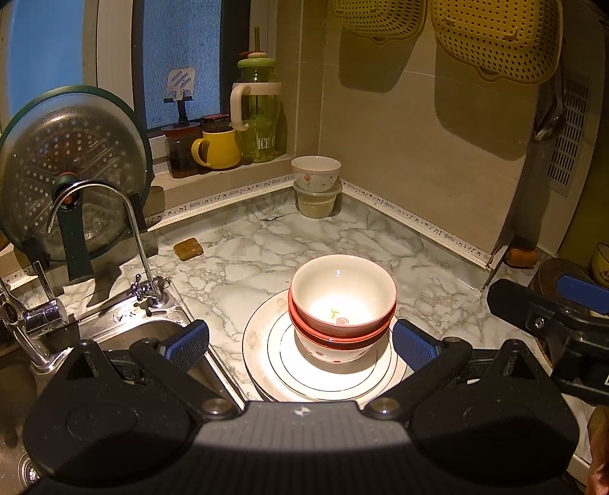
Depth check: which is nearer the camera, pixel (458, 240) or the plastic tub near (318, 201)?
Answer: Pixel (458, 240).
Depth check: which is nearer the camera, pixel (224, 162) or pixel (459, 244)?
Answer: Pixel (459, 244).
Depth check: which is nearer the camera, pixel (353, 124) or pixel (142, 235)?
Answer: Pixel (142, 235).
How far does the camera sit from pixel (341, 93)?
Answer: 58.9 centimeters.
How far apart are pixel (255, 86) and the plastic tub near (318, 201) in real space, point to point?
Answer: 29.7 centimeters.
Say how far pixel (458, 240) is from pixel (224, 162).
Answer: 50.9 centimeters.
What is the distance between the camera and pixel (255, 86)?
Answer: 51.4 centimeters.
